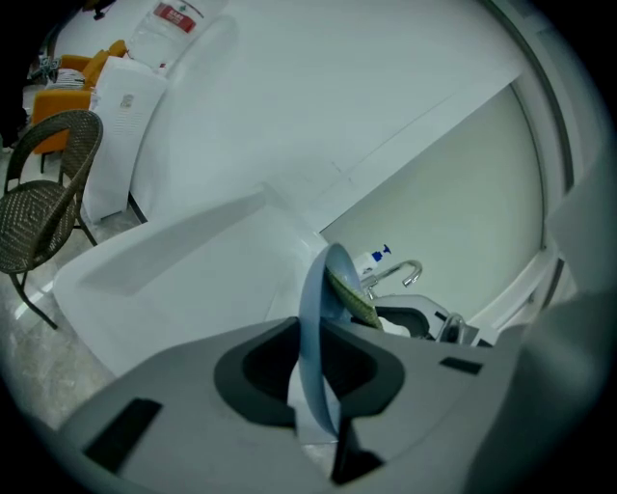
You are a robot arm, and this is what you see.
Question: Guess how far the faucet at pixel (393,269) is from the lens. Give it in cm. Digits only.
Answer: 46.3

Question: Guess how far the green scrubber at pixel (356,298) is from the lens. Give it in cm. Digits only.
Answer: 14.7

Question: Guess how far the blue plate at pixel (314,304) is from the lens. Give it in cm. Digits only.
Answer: 10.4

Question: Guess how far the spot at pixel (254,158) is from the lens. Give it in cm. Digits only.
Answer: 42.7

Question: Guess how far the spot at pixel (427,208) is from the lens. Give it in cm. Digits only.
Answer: 55.2

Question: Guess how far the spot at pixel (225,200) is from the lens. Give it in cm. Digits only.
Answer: 26.3

